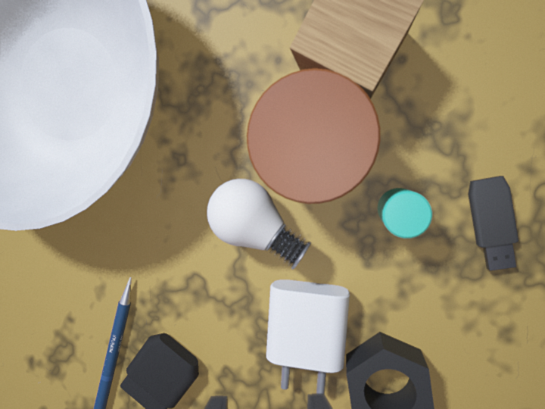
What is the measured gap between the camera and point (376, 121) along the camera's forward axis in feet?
0.492

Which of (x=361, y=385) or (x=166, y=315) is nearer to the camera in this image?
(x=361, y=385)

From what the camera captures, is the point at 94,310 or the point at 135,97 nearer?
the point at 135,97

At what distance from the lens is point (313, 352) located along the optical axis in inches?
7.57

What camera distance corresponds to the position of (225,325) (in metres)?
0.220

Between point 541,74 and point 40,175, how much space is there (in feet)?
0.854

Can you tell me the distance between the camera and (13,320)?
0.247 meters

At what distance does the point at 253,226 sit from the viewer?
18.1cm

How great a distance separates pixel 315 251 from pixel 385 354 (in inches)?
2.37

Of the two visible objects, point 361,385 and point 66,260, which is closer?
point 361,385

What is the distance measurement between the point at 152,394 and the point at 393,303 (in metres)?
0.143

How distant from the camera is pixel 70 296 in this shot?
0.237 meters

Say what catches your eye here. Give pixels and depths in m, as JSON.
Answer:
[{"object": "plug", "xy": [307, 328], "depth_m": 0.192}, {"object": "bulb", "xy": [252, 220], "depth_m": 0.180}, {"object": "block", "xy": [354, 37], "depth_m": 0.156}, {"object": "nut", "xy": [389, 357], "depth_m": 0.185}, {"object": "cylinder", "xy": [313, 135], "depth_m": 0.155}]

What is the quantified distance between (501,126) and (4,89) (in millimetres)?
269

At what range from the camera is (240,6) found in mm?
202

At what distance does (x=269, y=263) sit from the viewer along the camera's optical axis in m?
0.212

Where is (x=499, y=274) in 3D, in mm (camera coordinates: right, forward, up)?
(112, 191, -34)

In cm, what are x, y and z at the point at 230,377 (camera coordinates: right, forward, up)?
(-2.4, 22.3, -9.9)
